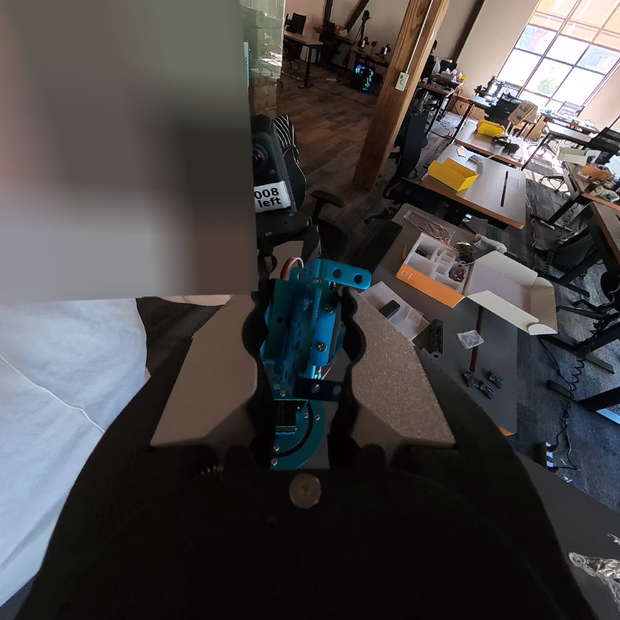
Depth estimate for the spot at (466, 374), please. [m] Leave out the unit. 0.938
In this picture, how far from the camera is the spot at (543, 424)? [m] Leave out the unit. 1.682
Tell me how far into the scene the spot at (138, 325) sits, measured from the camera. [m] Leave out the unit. 0.349
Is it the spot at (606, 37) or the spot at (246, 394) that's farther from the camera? spot at (606, 37)
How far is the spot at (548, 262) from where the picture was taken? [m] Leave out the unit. 2.835
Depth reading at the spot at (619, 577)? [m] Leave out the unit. 0.327
